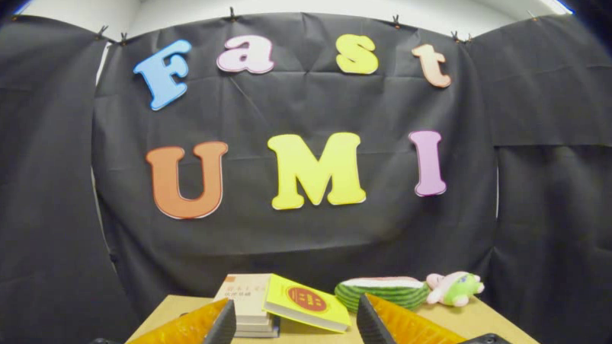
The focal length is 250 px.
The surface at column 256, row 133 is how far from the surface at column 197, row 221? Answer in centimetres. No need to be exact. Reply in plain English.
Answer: Close to 43 cm.
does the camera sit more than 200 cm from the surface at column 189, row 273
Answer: no
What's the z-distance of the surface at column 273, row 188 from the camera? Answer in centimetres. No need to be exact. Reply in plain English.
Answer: Depth: 88 cm.
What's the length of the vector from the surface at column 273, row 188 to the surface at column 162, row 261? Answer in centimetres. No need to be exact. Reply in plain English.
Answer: Around 57 cm.
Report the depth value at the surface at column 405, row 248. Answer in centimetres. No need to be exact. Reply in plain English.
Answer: It's 92 cm away.
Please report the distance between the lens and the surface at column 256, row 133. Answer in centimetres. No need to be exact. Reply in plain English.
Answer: Close to 88 cm.
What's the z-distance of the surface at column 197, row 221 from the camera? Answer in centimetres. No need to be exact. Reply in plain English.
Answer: Somewhere near 85 cm.
